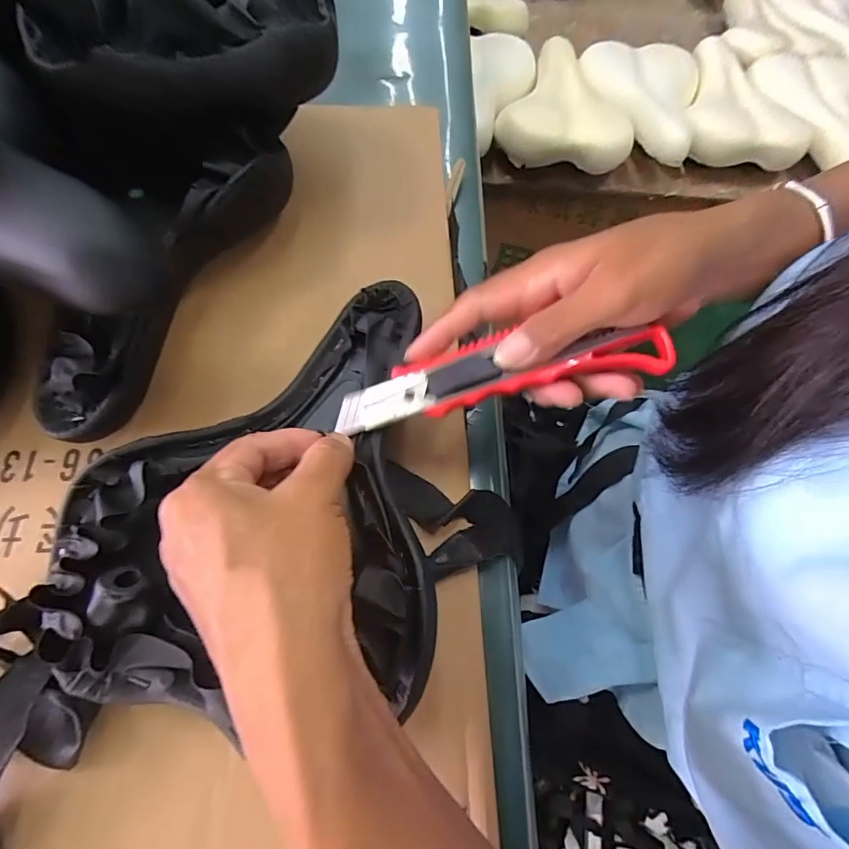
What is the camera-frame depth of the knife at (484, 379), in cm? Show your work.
Edges: (342, 401), (670, 335)
Actual size across the line of sight: about 16.5 cm
Size in the image = sqrt((670 - 342)^2 + (401 - 335)^2) = 335 px
Focal length: about 460 px
Depth = focal length * actual size / size in the image = 460 * 16.5 / 335 = 22.7 cm
